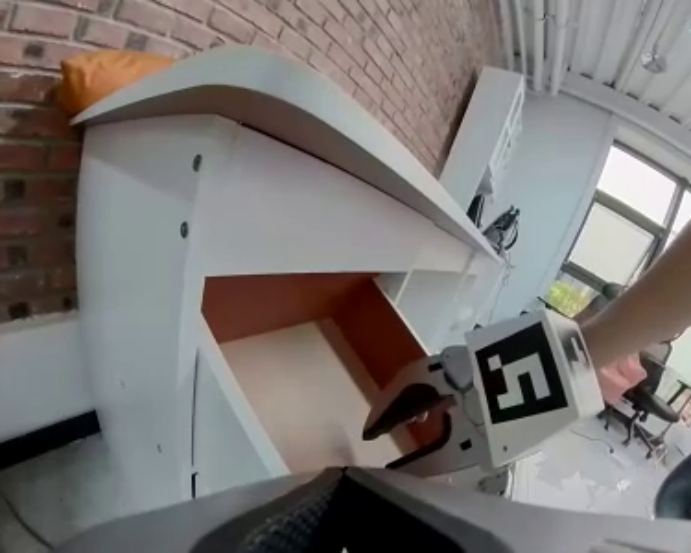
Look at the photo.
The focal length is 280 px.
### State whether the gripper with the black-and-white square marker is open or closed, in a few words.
It looks partly open.

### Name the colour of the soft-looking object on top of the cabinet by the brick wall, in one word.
Orange

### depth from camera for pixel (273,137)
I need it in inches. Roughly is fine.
About 5 inches from the camera.

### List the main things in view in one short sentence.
There is a white cabinet with an open drawer, an orange object on top, a brick wall, a gripper with a black-and-white marker, a person's arm, an office chair and windows.

